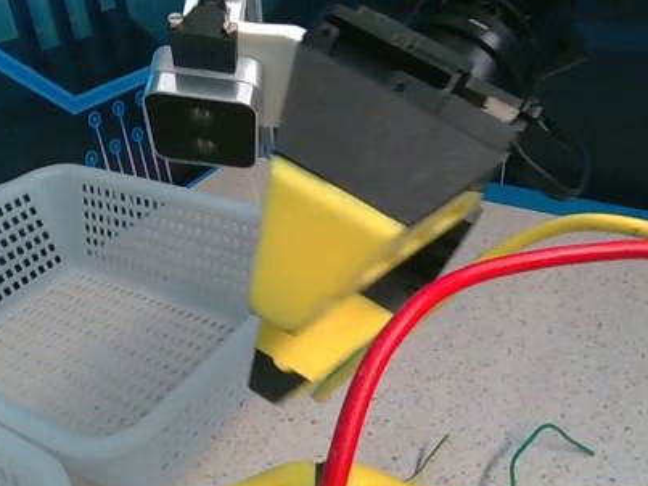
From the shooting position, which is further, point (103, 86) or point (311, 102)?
point (103, 86)

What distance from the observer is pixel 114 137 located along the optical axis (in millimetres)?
720

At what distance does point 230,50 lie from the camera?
21.4 centimetres

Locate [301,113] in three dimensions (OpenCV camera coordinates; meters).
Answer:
(-0.005, -0.031, 0.152)

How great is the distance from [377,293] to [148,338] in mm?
357

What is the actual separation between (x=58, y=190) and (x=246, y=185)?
0.247m

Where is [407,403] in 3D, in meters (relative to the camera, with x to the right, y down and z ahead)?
(0.064, 0.123, 0.479)

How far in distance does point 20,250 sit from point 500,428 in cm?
47.2

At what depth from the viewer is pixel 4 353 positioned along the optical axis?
538 millimetres

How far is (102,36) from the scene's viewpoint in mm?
676

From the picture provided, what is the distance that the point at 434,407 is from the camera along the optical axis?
473mm

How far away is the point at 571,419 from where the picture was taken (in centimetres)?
45.7

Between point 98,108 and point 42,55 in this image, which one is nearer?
point 42,55

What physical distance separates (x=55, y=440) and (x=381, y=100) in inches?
10.66

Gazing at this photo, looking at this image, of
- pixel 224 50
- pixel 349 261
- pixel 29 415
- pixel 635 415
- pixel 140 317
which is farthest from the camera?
pixel 140 317

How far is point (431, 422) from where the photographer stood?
46.0cm

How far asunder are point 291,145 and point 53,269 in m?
0.557

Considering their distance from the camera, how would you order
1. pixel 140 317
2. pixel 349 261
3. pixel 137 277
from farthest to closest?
pixel 137 277
pixel 140 317
pixel 349 261

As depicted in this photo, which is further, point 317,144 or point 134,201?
point 134,201

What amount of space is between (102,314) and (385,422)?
0.287m

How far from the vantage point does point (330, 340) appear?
9.16 inches

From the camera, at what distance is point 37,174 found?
0.620 metres

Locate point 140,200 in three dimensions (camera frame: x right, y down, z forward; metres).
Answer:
(-0.173, -0.040, 0.590)
